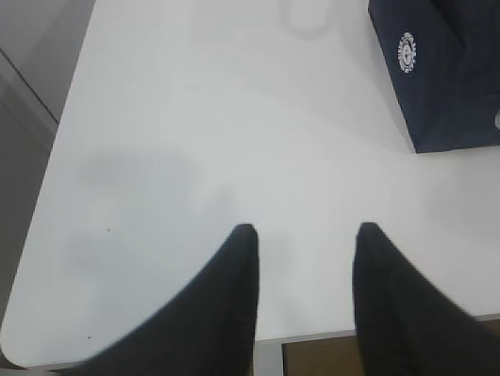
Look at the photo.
Should a rope on the white logo be pulled leftwards to centre it in the frame? yes
To approach the lunch bag at (483, 8), should a gripper at the image's centre head left or right in the picture? right
